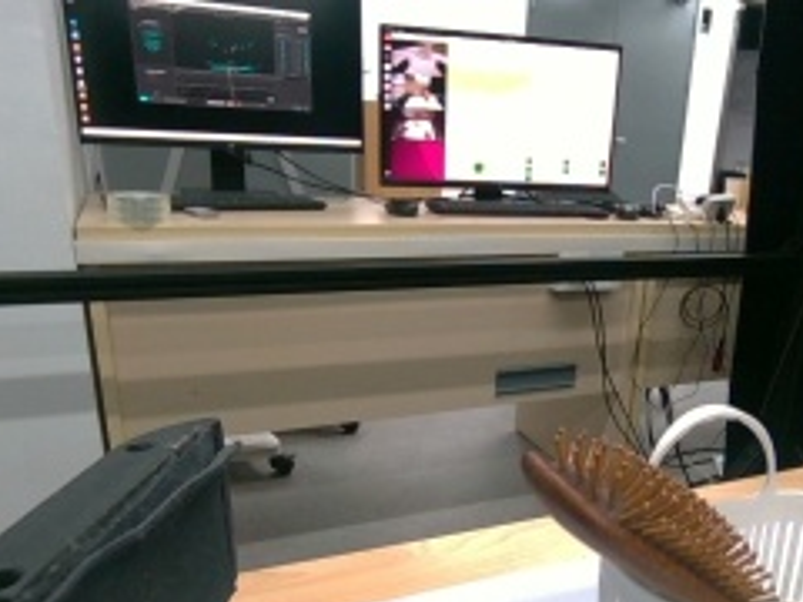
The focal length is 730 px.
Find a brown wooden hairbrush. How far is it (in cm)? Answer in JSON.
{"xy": [640, 520], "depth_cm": 29.4}
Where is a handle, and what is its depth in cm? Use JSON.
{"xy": [707, 413], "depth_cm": 38.2}
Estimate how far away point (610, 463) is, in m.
0.310
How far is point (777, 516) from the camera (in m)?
0.420
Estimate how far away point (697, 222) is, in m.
1.765
